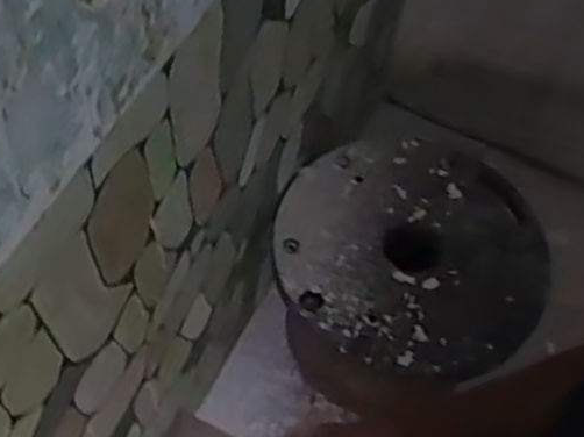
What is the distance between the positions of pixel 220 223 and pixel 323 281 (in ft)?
0.87

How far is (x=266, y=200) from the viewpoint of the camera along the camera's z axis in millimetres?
1406

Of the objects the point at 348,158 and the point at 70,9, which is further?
the point at 348,158

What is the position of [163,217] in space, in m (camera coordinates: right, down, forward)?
(-0.153, -0.001, 0.934)

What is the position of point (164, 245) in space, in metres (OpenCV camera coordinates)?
(-0.159, 0.034, 0.979)

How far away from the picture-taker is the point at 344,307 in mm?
1331

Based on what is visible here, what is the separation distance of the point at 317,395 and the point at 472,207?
19.37 inches

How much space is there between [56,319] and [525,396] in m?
0.46

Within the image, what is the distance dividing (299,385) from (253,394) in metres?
0.11

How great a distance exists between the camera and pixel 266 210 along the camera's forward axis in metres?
1.42

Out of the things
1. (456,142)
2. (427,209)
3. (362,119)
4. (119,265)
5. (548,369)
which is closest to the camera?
(548,369)

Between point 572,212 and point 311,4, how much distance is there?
42.98 inches

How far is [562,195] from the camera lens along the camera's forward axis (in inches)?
77.72

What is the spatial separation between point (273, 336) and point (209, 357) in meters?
0.42

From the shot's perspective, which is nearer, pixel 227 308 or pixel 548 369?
pixel 548 369

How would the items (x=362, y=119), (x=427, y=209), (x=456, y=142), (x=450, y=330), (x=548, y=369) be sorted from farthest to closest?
(x=456, y=142) → (x=362, y=119) → (x=427, y=209) → (x=450, y=330) → (x=548, y=369)

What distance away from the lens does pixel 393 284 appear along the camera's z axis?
53.89 inches

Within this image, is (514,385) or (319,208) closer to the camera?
(514,385)

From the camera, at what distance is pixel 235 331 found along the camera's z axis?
1.46m

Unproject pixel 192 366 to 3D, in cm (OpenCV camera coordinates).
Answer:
(-16.3, 24.4, 128.0)

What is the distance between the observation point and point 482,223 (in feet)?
4.75

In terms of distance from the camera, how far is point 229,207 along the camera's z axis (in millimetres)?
1202

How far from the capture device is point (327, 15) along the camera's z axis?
1221mm
